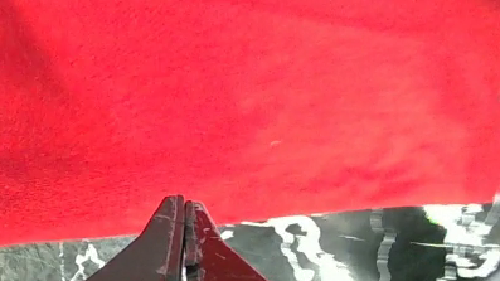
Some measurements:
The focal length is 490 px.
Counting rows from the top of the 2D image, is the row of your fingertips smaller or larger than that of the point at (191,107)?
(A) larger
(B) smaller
A
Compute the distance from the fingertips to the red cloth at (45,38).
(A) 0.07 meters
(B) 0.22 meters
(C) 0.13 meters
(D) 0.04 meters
A
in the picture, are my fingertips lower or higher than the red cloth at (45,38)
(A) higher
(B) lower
B
